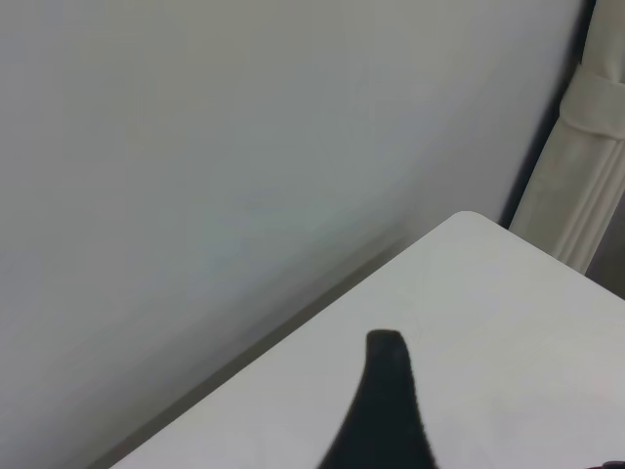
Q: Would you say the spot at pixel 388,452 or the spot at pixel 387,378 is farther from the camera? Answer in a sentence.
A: Of the spot at pixel 388,452 and the spot at pixel 387,378, the camera is farther from the spot at pixel 387,378.
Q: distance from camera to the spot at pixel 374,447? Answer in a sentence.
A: Along the camera's viewing axis, the spot at pixel 374,447 is 8.4 centimeters out.
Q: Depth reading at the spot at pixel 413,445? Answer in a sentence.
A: Judging by eye, the spot at pixel 413,445 is 8.6 centimeters from the camera.
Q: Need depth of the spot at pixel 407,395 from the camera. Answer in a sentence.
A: The z-distance from the camera to the spot at pixel 407,395 is 9.7 centimeters.
